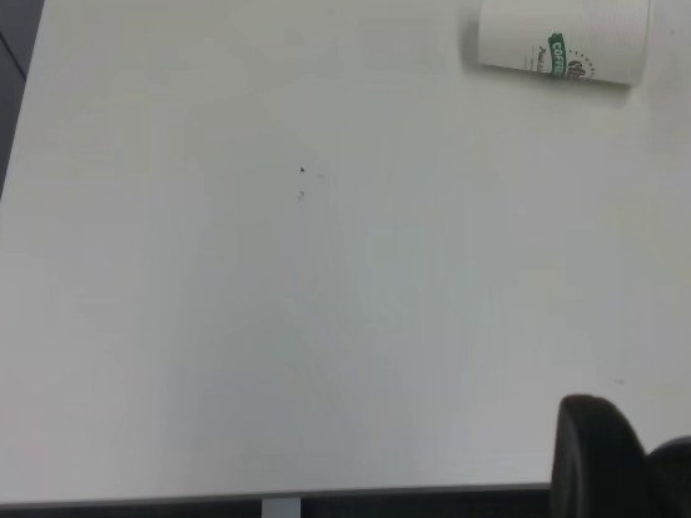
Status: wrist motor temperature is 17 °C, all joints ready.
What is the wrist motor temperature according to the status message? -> The wrist motor temperature is 17 °C.
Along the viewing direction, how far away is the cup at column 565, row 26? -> ~53.6 cm.
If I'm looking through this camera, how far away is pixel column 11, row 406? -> ~47.2 cm.
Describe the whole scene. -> A mostly bare white tabletop fills the view, with a few small dark marks on its surface. A white paper cup with a green and black coffee design lies on its side near the top right. Part of a black object, likely the gripper, pokes in at the lower right corner.
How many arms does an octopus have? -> Eight arms.
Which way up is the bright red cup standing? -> It's white, and lying on its side.
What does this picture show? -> It shows a nearly empty white table with a paper coffee cup tipped over on it, with a black object at the bottom right corner.
